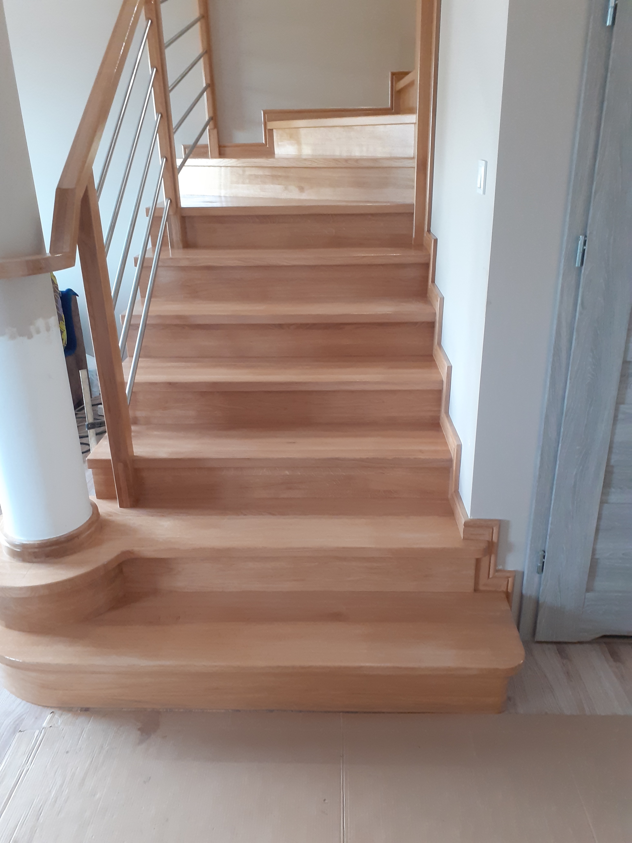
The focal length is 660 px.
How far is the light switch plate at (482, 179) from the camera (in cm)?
178.6
